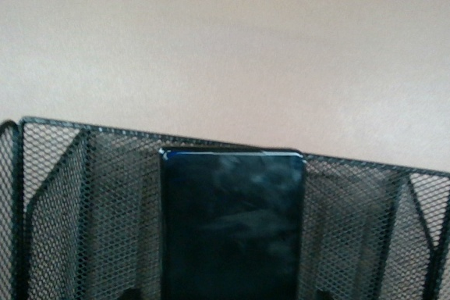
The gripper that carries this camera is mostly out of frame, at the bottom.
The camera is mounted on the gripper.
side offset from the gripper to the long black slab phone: 0.2 cm right
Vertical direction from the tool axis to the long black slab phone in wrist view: up
